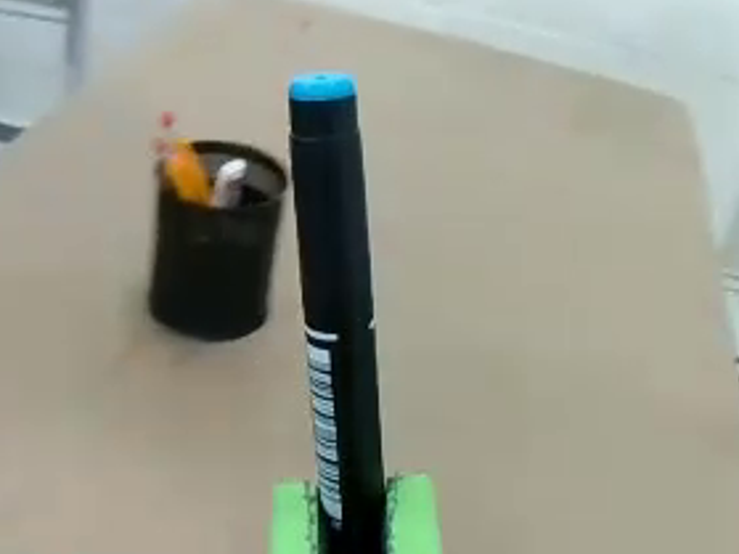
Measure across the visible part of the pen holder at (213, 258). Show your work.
True span ≈ 7.1 cm
Edge pixels: (155, 231), (273, 250)
Apparent span = √((273 - 155)² + (250 - 231)²) = 120 px
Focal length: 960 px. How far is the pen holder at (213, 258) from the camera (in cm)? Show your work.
Distance from the camera = focal length × true span / apparent span = 960 × 7.1 / 120 = 56.8 cm
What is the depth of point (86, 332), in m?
0.583
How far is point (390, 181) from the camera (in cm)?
79.2
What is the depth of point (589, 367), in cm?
62.6
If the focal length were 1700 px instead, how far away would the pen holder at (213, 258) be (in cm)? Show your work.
Distance from the camera = focal length × true span / apparent span = 1700 × 7.1 / 120 = 100.6 cm
